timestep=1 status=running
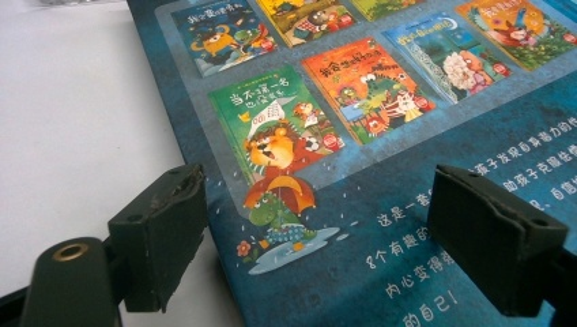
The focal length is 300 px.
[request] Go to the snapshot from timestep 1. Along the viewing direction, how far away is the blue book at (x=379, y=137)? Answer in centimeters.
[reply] 12.4 cm
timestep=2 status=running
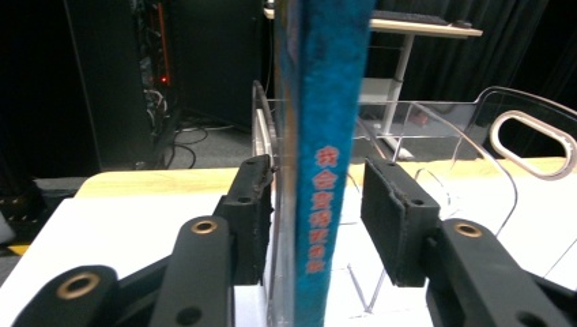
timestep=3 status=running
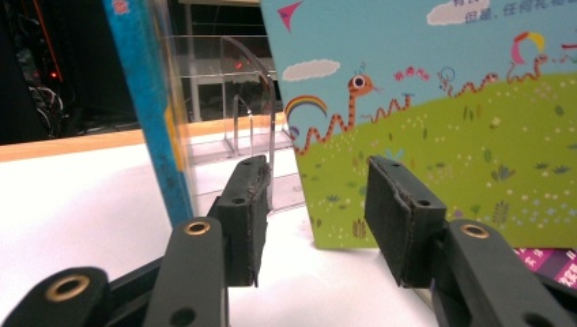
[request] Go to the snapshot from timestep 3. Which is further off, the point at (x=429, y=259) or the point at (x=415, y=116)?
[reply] The point at (x=415, y=116)
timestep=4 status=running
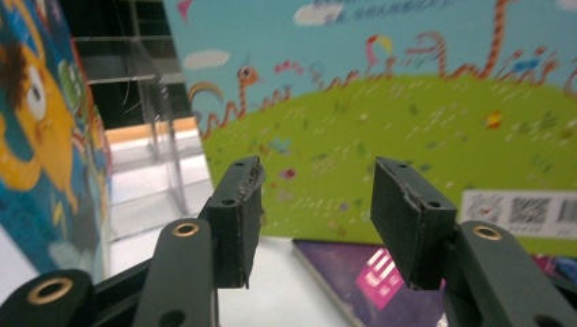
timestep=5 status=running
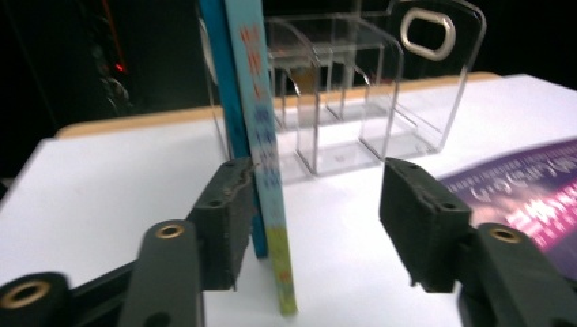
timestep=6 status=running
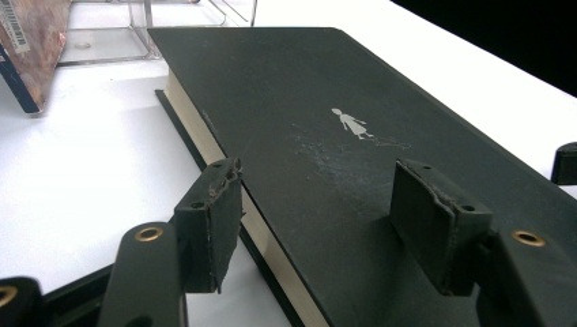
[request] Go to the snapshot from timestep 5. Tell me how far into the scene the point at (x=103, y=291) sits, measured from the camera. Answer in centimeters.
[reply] 6.2 cm
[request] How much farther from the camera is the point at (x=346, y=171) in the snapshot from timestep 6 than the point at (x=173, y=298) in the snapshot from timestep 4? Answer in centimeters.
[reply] 10.3 cm
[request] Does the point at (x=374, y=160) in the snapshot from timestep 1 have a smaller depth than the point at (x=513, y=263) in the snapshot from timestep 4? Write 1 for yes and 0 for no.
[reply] 0
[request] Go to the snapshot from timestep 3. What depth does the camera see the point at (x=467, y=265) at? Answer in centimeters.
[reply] 5.9 cm
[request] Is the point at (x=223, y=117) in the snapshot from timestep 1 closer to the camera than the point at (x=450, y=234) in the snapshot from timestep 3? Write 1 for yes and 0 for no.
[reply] 0
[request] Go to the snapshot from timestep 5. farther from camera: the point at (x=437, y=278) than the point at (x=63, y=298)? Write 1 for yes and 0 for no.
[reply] 1
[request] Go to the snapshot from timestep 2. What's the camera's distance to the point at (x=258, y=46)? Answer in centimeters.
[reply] 146.6 cm
